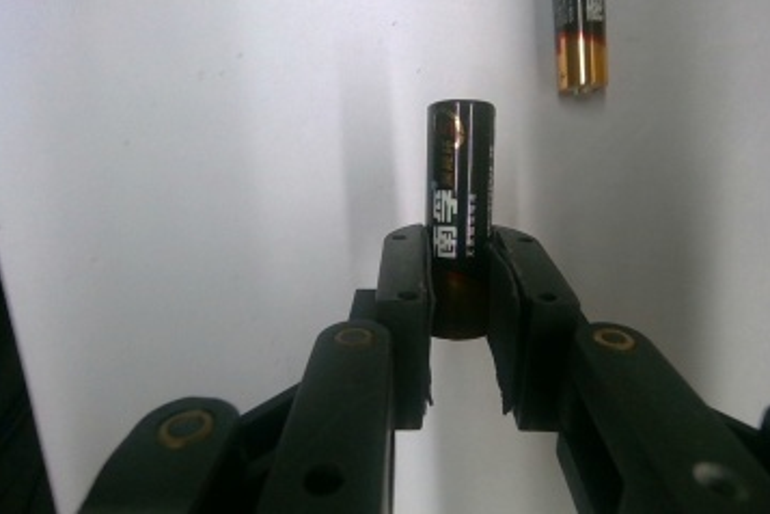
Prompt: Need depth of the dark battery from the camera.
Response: Approximately 0.089 m.

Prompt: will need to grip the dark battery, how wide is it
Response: Approximately 0.013 m.

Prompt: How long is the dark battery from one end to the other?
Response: Approximately 0.047 m.

